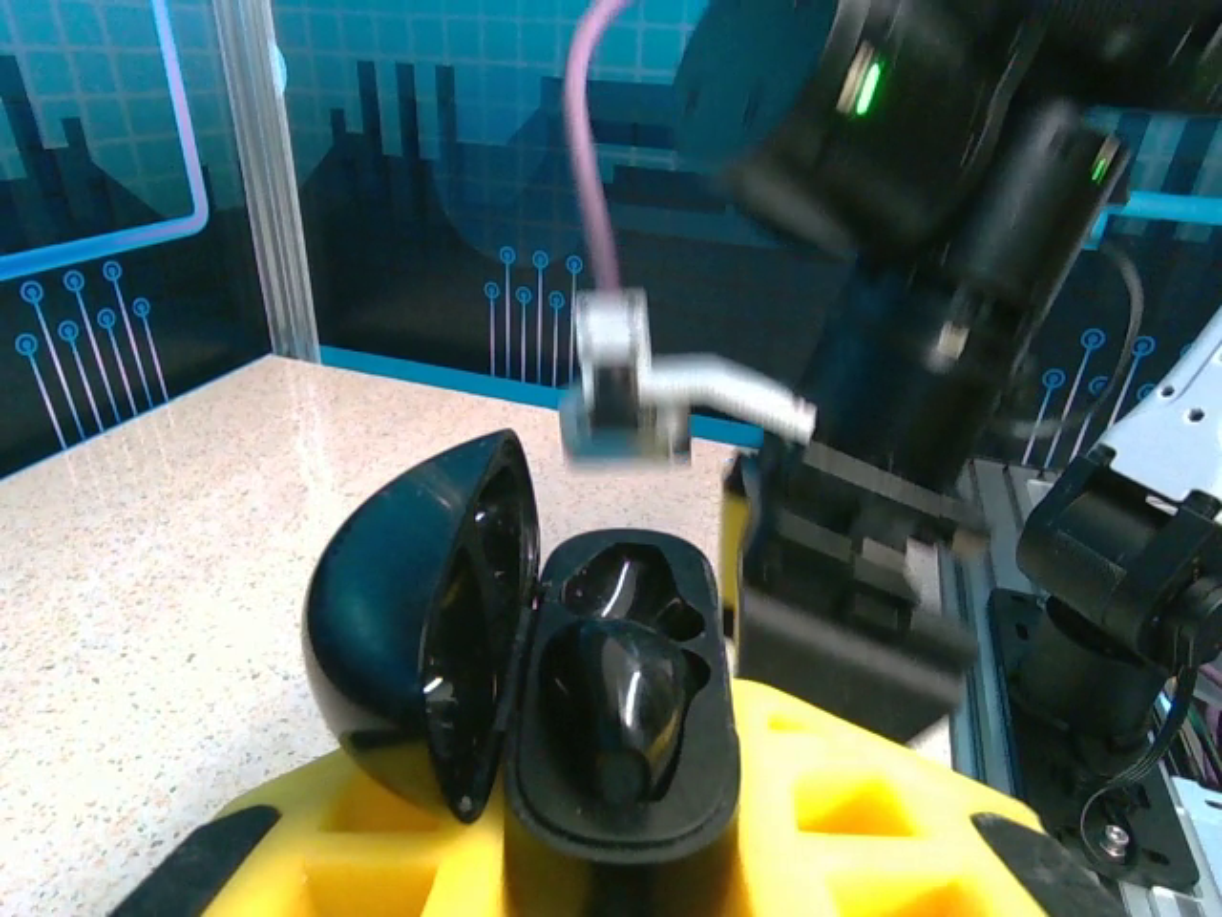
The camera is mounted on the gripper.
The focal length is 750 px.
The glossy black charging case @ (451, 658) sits 6.0 cm from the camera.
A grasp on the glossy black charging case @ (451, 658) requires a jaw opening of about 4.0 cm.
